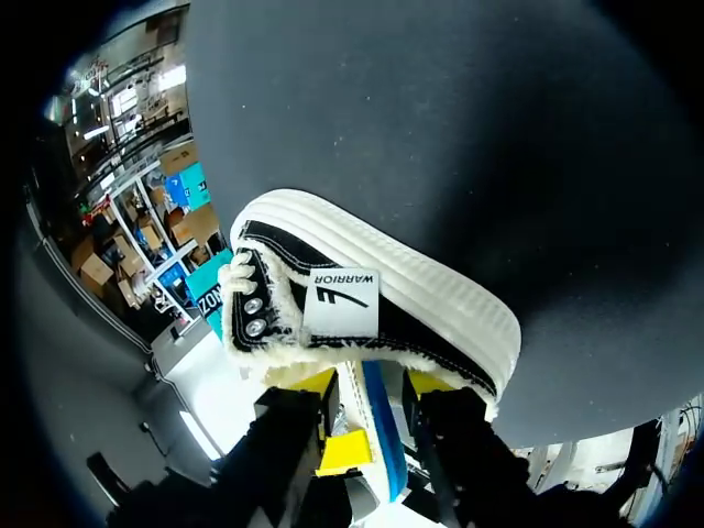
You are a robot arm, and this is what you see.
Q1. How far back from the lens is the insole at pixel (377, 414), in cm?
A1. 10 cm, roughly.

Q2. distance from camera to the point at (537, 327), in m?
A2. Estimated at 0.10 m.

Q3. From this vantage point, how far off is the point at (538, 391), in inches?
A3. Roughly 5 in.

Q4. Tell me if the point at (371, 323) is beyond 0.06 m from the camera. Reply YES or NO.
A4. YES

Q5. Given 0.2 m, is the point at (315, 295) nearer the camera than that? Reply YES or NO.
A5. YES

